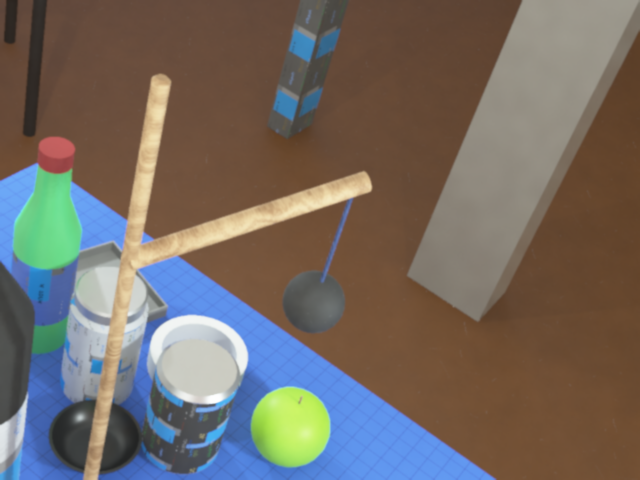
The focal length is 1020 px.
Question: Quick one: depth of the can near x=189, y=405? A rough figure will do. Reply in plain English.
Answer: Estimated at 87 cm.

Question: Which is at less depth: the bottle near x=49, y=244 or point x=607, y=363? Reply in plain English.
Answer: The bottle near x=49, y=244.

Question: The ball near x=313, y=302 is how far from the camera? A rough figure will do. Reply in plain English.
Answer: About 71 cm.

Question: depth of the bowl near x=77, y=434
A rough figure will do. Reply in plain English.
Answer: It's about 93 cm away.

